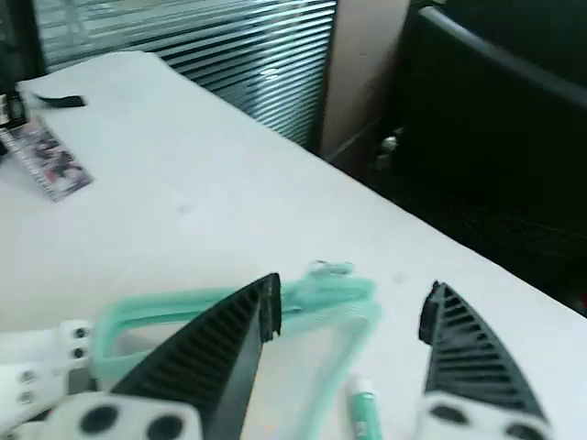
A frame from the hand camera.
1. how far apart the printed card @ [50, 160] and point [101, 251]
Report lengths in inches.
5.3 inches.
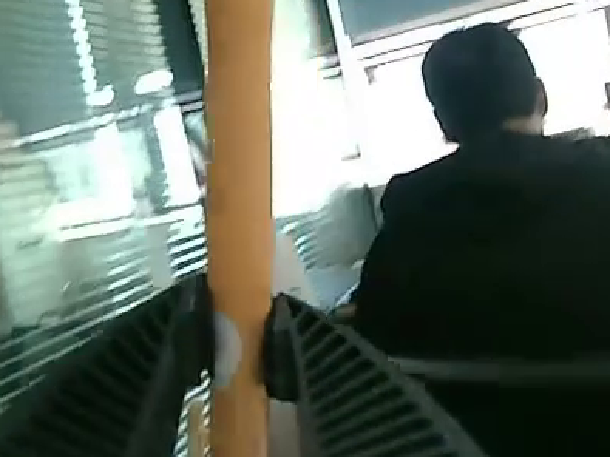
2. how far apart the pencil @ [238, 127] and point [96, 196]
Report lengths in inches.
39.8 inches.
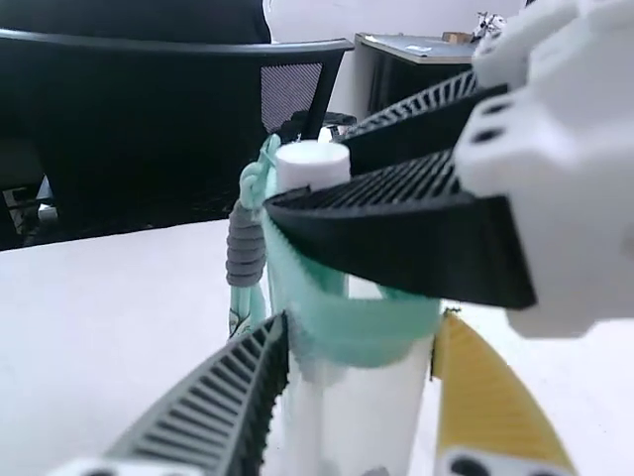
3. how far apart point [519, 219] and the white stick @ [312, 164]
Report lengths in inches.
2.4 inches.
